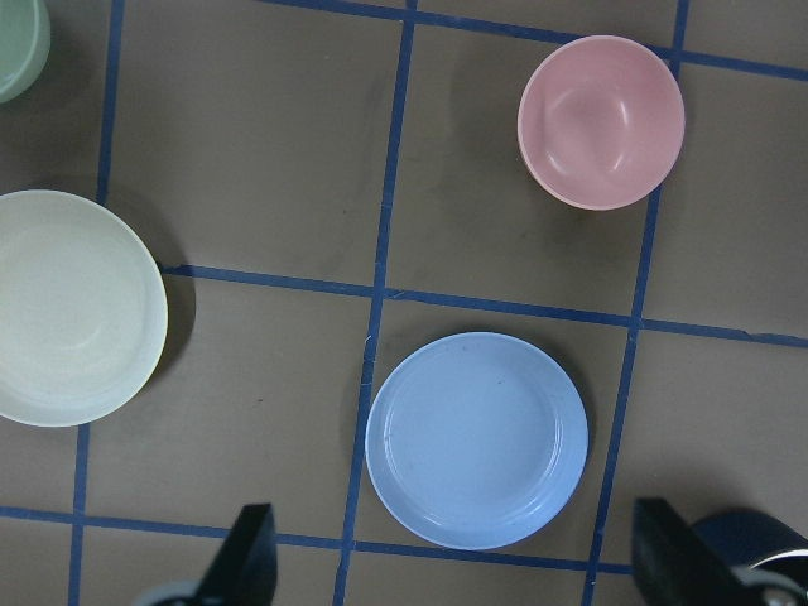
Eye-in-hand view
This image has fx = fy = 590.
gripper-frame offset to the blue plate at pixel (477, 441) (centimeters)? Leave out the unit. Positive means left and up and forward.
[-5.2, -11.0, 36.9]
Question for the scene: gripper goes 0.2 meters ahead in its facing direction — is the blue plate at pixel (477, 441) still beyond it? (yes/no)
Yes
